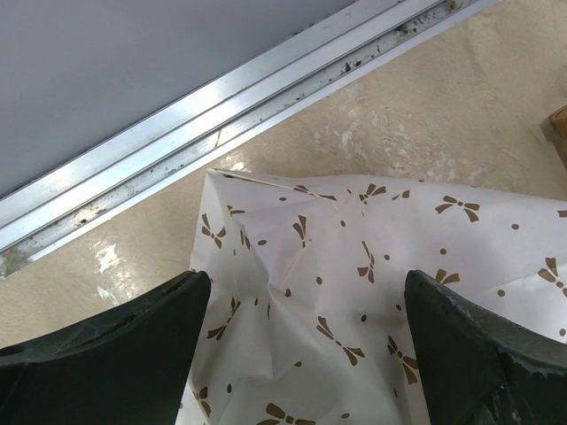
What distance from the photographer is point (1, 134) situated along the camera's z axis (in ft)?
0.71

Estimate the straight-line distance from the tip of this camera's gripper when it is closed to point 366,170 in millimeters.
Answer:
72

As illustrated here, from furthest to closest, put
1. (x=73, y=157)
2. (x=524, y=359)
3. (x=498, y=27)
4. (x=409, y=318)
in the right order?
(x=73, y=157)
(x=498, y=27)
(x=409, y=318)
(x=524, y=359)

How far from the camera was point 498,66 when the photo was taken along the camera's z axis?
0.19 meters

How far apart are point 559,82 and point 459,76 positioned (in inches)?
2.22

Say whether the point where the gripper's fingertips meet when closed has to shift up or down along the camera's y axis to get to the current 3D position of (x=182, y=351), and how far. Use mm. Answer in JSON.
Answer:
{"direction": "down", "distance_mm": 19}

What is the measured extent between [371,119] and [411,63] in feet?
0.11

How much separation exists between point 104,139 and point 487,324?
0.736 ft

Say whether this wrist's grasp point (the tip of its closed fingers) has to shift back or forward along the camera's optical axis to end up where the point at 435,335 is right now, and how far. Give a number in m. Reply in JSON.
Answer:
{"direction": "back", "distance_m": 0.042}

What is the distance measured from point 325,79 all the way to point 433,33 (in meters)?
0.06

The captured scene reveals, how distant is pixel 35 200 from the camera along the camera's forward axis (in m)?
0.23

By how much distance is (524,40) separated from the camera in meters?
0.19

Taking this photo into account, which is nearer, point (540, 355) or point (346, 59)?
point (540, 355)

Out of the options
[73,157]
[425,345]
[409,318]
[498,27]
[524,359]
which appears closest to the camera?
[524,359]

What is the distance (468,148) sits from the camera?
7.49 inches

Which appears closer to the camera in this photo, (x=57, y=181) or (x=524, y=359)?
(x=524, y=359)

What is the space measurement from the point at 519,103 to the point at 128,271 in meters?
0.22

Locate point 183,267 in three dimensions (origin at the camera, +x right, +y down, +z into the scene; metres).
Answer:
(-0.049, 0.027, 0.195)

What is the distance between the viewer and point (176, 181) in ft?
0.63

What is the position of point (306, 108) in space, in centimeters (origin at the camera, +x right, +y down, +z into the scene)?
(1.2, -5.2, 18.9)

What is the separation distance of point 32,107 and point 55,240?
0.233ft

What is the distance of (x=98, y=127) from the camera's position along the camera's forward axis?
0.757 feet

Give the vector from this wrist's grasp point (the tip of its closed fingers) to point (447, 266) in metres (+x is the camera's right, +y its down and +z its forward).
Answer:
(0.057, -0.004, -0.001)

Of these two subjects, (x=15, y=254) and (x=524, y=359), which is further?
(x=15, y=254)

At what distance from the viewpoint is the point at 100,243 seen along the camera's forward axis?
19.3cm

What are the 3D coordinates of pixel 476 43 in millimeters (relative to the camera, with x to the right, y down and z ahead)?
(99, -87, 186)

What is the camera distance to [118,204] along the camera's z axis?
0.21 meters
